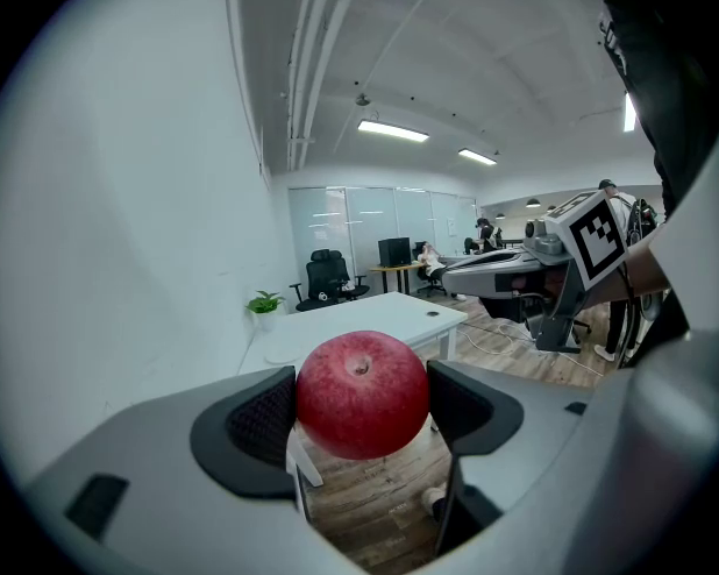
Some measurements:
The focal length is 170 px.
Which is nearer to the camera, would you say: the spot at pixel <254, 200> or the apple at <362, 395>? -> the apple at <362, 395>
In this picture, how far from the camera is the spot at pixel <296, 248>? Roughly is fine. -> around 3.1 meters
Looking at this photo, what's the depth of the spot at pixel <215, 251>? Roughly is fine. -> around 0.5 meters
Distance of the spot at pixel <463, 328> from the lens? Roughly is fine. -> around 2.1 meters
